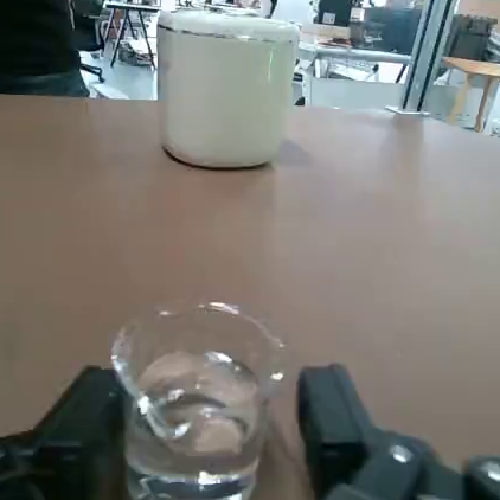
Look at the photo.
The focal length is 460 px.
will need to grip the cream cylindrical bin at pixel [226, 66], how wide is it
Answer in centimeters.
Approximately 12.9 cm.
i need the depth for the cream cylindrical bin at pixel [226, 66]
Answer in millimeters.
The camera is 401 mm from the cream cylindrical bin at pixel [226, 66].
